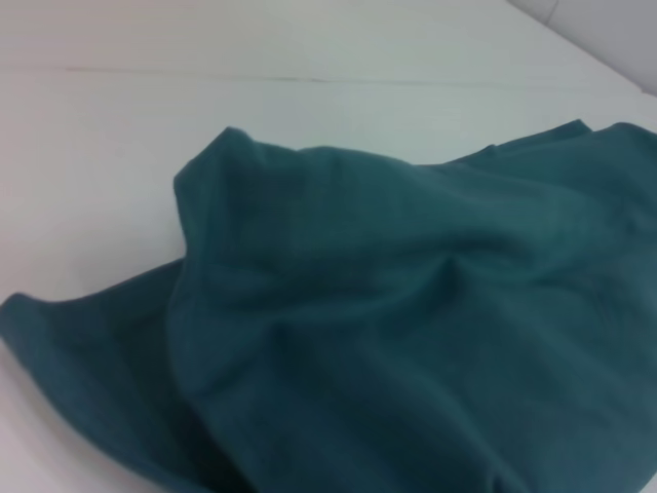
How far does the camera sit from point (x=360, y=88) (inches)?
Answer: About 19.7 in from the camera.
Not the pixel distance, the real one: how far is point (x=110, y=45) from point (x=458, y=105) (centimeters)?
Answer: Best guess: 29.1 cm.
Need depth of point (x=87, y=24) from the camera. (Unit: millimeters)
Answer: I'd say 425 mm.
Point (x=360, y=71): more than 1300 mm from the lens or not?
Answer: no
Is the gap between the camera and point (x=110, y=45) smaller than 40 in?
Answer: yes
